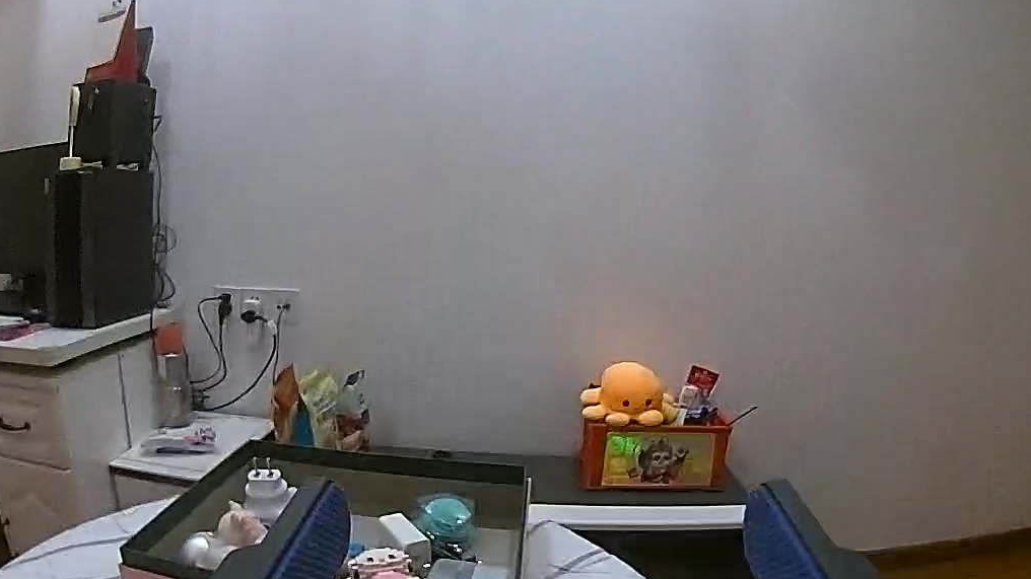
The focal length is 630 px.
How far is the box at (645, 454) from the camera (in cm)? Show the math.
Actual size ≈ 33.3 cm
Edge pixels: (580, 458), (725, 450)
Size in pixels = √((725 - 580)² + (458 - 450)²) = 145 px
Distance = focal length · actual size / size in pixels = 630 · 33.3 / 145 = 144.7 cm
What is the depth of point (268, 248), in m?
1.473
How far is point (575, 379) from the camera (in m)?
1.555
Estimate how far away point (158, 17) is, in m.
1.354
